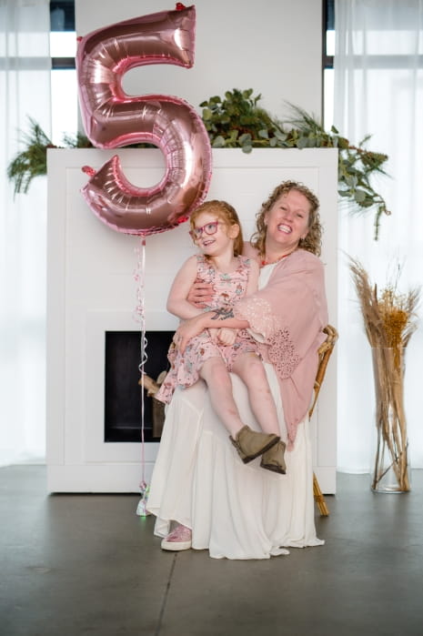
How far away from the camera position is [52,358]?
155 inches

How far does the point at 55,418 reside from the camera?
3.93m

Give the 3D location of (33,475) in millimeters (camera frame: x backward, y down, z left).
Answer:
(-4508, 842, 954)

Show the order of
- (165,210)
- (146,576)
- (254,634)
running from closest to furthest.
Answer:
(254,634) → (146,576) → (165,210)

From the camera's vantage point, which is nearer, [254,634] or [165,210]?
[254,634]

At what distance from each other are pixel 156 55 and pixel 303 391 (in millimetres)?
1624

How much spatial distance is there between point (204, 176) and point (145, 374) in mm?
980

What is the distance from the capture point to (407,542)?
9.87ft

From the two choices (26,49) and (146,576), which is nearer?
(146,576)

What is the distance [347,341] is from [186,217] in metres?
1.52

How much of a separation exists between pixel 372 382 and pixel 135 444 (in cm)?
153

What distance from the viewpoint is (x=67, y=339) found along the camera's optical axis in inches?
156

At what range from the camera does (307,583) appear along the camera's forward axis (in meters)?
2.49

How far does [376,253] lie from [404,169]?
0.50m

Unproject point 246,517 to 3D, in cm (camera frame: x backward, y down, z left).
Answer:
(-288, 68, -12)

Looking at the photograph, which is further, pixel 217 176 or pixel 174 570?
pixel 217 176

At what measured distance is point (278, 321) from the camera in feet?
10.1

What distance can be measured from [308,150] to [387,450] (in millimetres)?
1487

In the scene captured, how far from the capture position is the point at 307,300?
318 cm

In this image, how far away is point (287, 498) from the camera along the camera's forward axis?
9.80 feet

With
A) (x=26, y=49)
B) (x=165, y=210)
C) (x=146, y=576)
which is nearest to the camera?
(x=146, y=576)

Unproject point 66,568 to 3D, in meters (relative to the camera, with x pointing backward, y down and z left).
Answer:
(-2.64, 0.78, 0.45)

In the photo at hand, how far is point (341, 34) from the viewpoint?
4.80 metres
